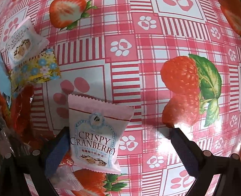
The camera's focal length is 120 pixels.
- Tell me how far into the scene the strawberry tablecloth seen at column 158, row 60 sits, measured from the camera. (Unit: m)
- approx. 0.103 m
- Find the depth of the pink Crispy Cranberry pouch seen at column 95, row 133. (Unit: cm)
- approx. 9.8 cm
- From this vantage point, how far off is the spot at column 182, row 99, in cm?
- approx. 10.7 cm
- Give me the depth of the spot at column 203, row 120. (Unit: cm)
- approx. 10.8 cm
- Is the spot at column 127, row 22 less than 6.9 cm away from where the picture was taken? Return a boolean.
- false
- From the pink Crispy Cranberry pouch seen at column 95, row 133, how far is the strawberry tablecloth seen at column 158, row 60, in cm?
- approx. 8.9 cm
